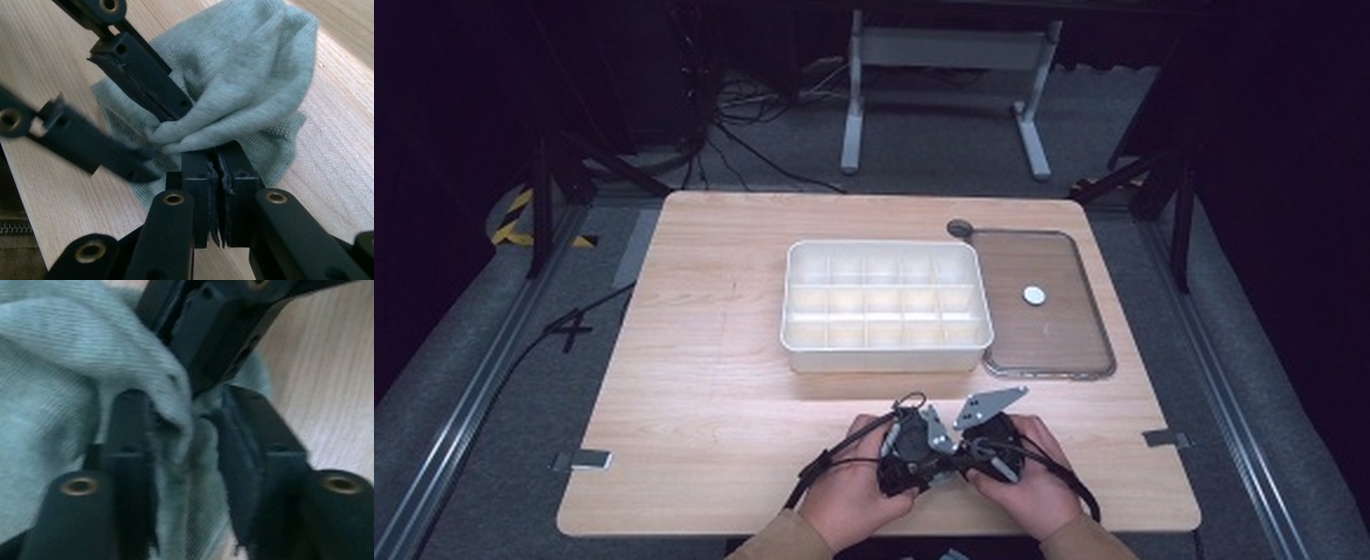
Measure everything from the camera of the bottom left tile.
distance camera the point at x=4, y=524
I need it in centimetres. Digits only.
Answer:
9.2
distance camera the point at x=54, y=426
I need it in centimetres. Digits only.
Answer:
9.2
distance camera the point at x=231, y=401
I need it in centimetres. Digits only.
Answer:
9.4
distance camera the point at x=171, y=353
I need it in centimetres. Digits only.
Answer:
9.9
